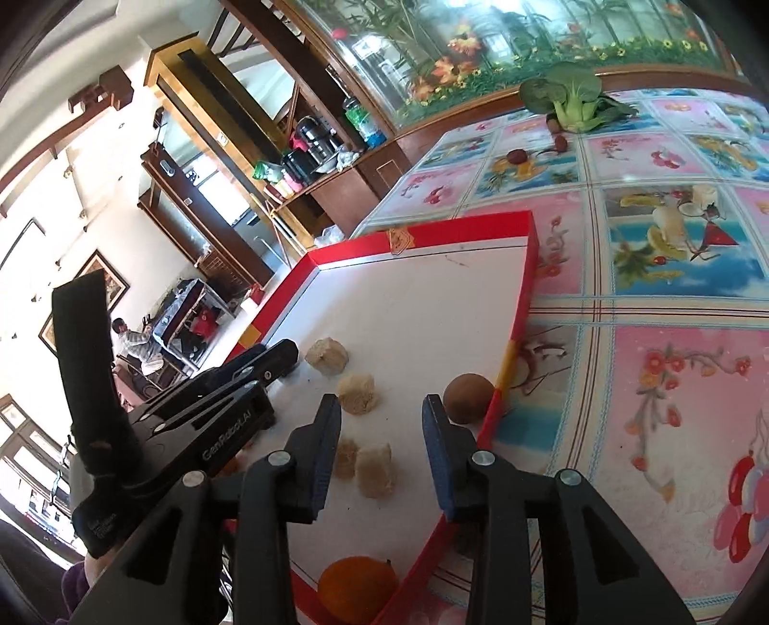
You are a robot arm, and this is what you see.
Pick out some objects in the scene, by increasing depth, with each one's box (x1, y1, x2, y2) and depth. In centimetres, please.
- brown round ball: [443, 373, 495, 425]; 12.4 cm
- beige food chunk: [355, 443, 396, 499]; 13.1 cm
- beige food chunk: [333, 436, 359, 479]; 14.9 cm
- beige food chunk: [337, 374, 378, 416]; 16.2 cm
- beige food chunk: [305, 338, 349, 376]; 20.2 cm
- red and white tray: [248, 212, 537, 625]; 21.3 cm
- brown round ball: [554, 135, 568, 153]; 25.7 cm
- brown round ball: [507, 149, 528, 165]; 29.0 cm
- wooden cabinet: [284, 140, 412, 236]; 151.0 cm
- black coffee maker: [296, 116, 337, 165]; 154.8 cm

